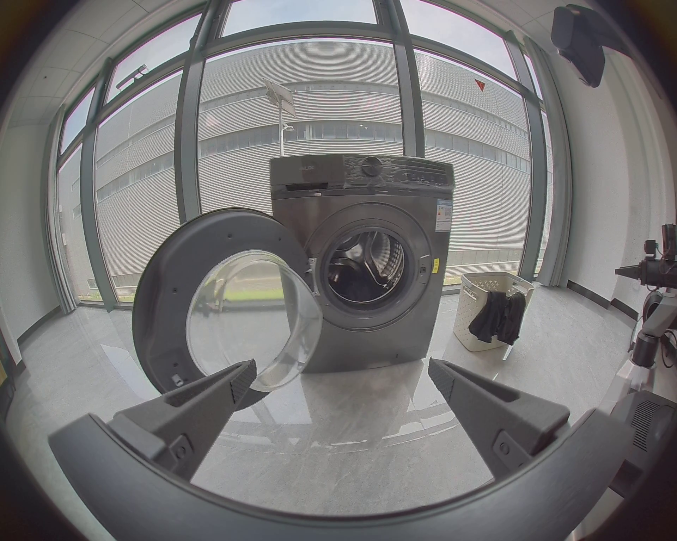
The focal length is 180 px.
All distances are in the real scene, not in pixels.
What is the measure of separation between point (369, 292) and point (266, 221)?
47.9 centimetres

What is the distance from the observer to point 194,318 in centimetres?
24.4

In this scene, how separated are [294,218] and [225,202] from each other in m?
0.90

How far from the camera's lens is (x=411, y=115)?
0.86 metres

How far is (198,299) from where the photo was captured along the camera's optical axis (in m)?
0.25

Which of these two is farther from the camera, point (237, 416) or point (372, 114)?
point (372, 114)

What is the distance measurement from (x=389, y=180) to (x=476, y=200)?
1.21 meters

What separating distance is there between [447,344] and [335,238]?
82.8 cm

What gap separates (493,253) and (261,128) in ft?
6.96

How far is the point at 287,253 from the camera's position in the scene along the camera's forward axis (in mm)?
433

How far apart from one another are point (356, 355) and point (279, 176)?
2.313ft

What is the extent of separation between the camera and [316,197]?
0.50m

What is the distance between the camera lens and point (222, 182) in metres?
1.03

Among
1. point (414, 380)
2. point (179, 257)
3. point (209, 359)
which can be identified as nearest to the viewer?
point (179, 257)

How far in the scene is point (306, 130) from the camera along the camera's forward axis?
3.189 ft

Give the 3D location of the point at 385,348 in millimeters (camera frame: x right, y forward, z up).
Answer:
(198, 713, -327)

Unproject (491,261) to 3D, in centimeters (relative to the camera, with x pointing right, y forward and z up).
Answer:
(143.3, 140.3, 8.6)

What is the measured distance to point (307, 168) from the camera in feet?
1.53

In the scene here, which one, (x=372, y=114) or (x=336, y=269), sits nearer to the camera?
(x=336, y=269)

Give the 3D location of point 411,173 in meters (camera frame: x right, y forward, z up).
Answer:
(0.222, 0.491, 0.292)

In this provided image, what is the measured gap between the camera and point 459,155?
1.03 metres

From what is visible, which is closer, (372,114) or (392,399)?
(392,399)

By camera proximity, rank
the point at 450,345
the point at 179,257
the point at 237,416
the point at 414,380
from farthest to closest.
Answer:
the point at 450,345 > the point at 414,380 > the point at 237,416 > the point at 179,257
